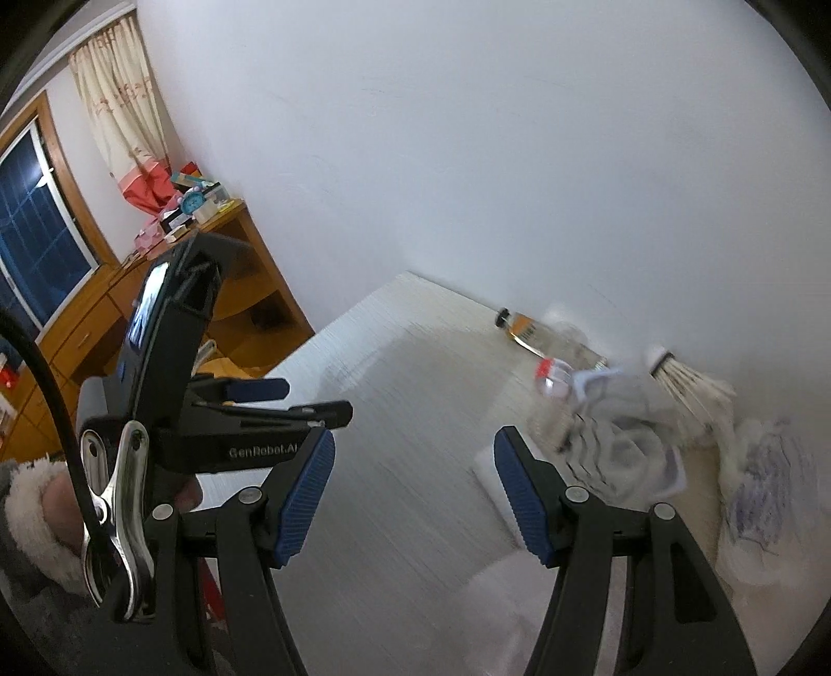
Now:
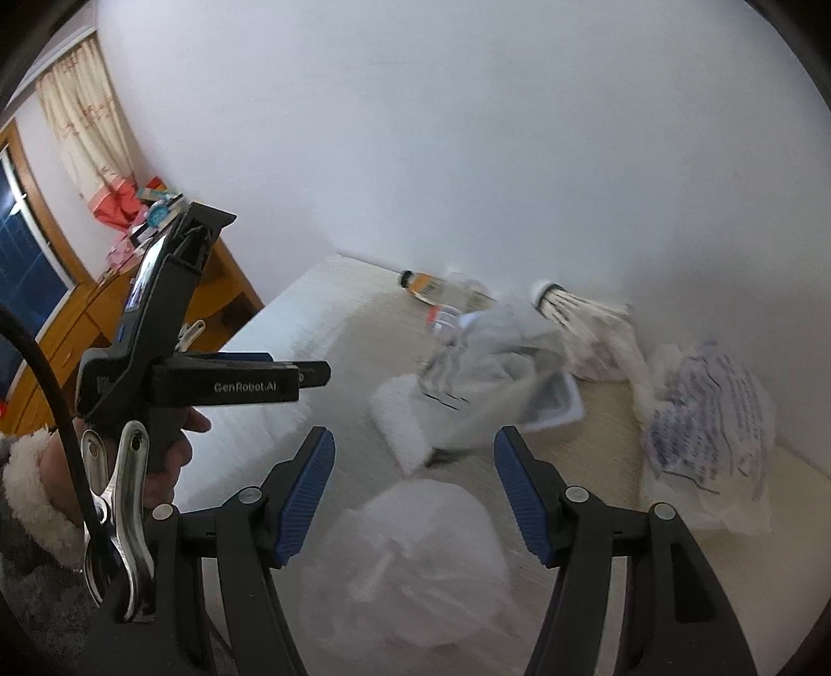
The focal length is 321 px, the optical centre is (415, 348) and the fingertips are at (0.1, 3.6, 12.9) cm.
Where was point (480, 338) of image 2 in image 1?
[606, 408]
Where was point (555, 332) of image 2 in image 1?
[674, 407]
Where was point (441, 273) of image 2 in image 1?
[541, 316]
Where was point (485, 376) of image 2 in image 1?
[625, 457]
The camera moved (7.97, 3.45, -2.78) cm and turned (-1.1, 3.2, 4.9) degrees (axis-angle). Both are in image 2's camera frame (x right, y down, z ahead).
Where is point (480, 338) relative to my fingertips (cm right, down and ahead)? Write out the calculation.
Same point in image 1: (606, 408)
Lens distortion: too large to triangulate
Estimated depth ~ 21.0 cm
Right of the camera = (x - centre x) * depth / focal length = (480 - 415) * 21.0 / 321 = 4.3 cm
Down from the camera = (y - centre y) * depth / focal length = (338 - 348) * 21.0 / 321 = -0.7 cm
Offset = (right, down, depth) - fingertips = (4.3, -0.7, 21.0) - (0.1, 3.6, 12.9) = (4.2, -4.3, 8.1) cm
Between the fingers? no
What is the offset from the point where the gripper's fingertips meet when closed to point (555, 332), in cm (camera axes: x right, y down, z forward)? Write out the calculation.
Same point in image 1: (674, 407)
Lens distortion: too large to triangulate
Estimated depth ~ 20.2 cm
Right of the camera ~ 9.4 cm
Down from the camera ~ -1.1 cm
Offset = (right, down, depth) - fingertips = (9.4, -1.1, 20.2) - (0.1, 3.6, 12.9) = (9.3, -4.7, 7.3) cm
Between the fingers? no
